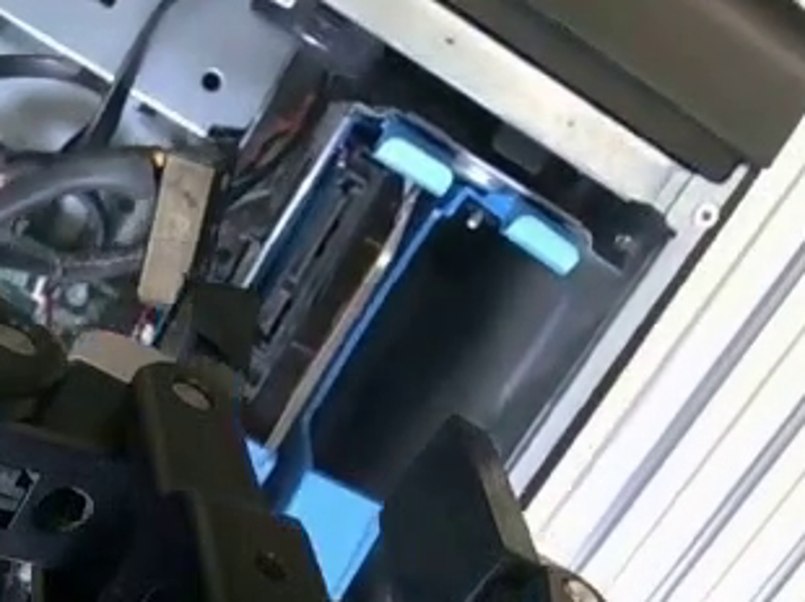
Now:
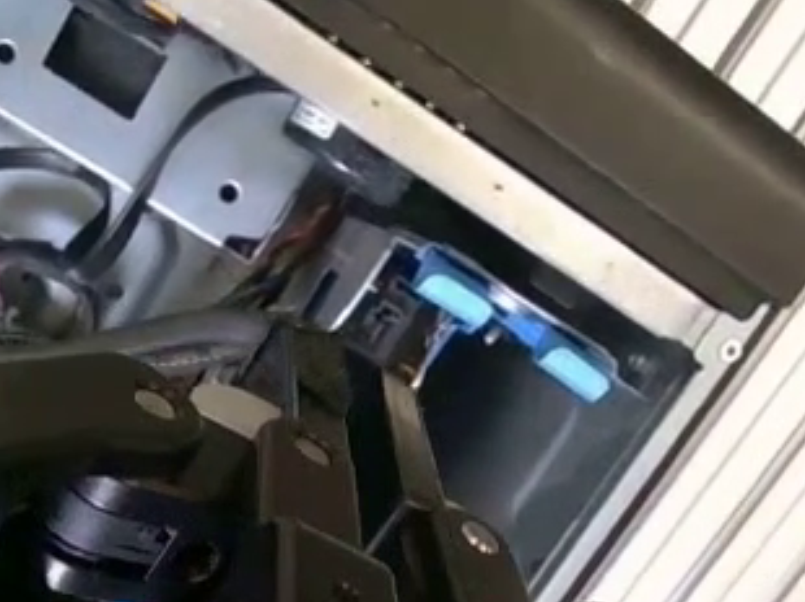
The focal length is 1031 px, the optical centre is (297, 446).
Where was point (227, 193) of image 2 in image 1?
[210, 81]
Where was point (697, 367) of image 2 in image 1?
[670, 233]
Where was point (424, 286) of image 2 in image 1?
[382, 152]
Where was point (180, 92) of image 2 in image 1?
out of view
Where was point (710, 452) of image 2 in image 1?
[746, 374]
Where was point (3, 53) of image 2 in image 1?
out of view
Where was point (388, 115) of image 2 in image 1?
out of view
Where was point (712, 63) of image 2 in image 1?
out of view
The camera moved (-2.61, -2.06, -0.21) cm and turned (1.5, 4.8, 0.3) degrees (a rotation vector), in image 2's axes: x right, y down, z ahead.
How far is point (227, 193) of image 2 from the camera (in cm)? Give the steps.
In image 1: (210, 81)
Lens distortion: small
Corrected for the turn = (210, 81) rotated by (-1.5, -4.8, -0.3) degrees = (122, 108)
Shift in x = 122 - 227 = -105 px
Pixels from centre = 122 - 297 = -175 px
Depth = (focal length × move right - pixels from centre × move ahead) / shift = (1031 × (-2.61) - (-175) × (-0.21)) / (-105) = (-2690.91 - 36.75) / (-105) = -2727.66 / (-105) = 26.0 cm
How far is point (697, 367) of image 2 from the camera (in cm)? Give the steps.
In image 1: (670, 233)
Lens distortion: small
Corrected for the turn = (670, 233) rotated by (-1.5, -4.8, -0.3) degrees = (572, 264)
Shift in x = 572 - 697 = -125 px
Pixels from centre = 572 - 297 = 275 px
Depth = (focal length × move right - pixels from centre × move ahead) / shift = (1031 × (-2.61) - 275 × (-0.21)) / (-125) = (-2690.91 - (-57.75)) / (-125) = -2633.16 / (-125) = 21.1 cm
